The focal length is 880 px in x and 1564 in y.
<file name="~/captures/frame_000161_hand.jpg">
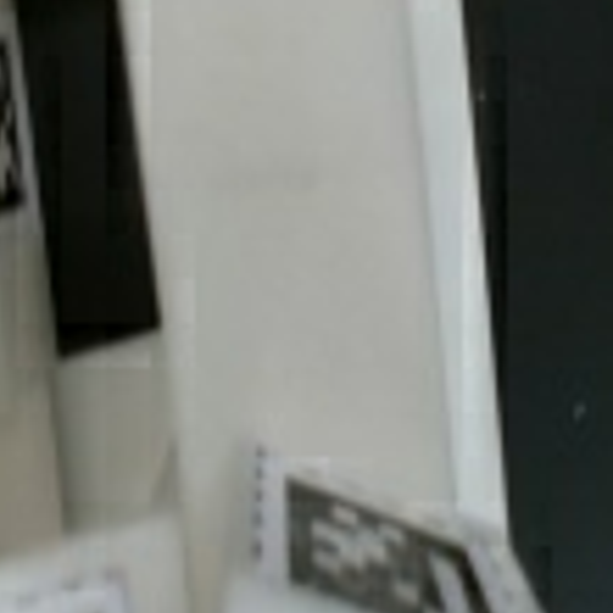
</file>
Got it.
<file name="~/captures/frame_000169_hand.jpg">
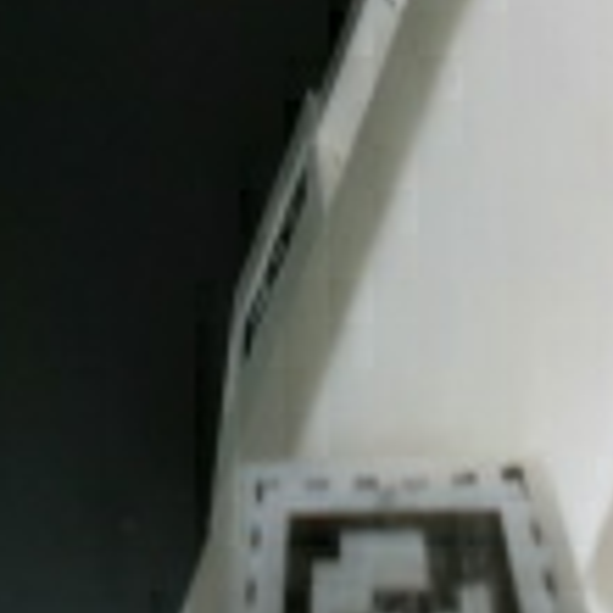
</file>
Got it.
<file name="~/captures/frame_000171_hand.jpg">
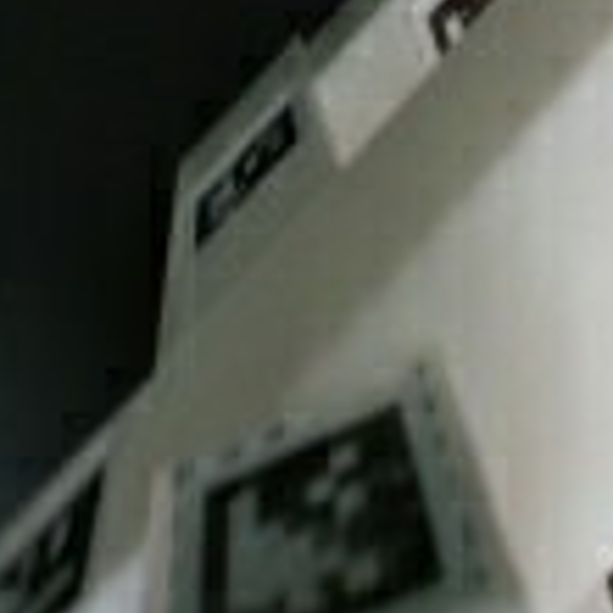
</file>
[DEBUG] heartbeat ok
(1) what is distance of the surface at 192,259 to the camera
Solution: around 149 millimeters
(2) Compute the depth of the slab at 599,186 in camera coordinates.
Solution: around 94 millimeters
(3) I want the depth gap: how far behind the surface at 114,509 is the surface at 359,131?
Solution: around 55 millimeters
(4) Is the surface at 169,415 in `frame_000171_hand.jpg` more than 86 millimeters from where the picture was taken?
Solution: yes
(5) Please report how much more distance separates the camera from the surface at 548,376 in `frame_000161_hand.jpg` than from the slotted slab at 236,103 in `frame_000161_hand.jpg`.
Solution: around 104 millimeters
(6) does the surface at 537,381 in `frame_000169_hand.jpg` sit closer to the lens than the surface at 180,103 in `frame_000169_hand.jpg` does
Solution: yes
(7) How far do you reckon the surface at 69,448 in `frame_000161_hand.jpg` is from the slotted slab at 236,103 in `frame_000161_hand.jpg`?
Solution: around 114 millimeters
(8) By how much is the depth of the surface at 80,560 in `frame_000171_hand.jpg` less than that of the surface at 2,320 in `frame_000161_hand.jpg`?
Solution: 62 millimeters
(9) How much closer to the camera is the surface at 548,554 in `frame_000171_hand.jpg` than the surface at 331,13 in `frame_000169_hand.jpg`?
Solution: 84 millimeters
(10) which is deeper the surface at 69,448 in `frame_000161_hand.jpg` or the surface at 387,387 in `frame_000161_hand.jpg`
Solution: the surface at 69,448 in `frame_000161_hand.jpg`
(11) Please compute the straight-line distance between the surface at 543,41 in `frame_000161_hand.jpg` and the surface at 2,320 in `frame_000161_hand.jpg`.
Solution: around 119 millimeters
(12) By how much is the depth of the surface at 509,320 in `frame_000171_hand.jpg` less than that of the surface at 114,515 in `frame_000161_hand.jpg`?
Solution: 101 millimeters
